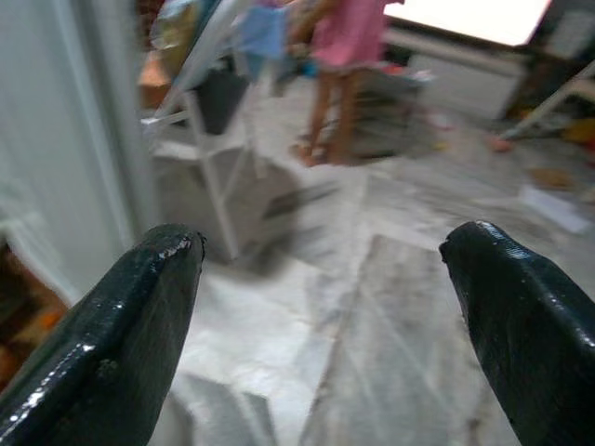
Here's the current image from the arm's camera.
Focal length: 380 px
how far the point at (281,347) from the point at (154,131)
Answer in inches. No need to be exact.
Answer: Approximately 23 in
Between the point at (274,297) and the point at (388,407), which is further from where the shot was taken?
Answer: The point at (274,297)
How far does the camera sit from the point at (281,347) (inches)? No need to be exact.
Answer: Approximately 37 in
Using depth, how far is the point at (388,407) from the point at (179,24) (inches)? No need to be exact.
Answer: Approximately 36 in
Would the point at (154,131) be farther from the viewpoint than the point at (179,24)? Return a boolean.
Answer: True
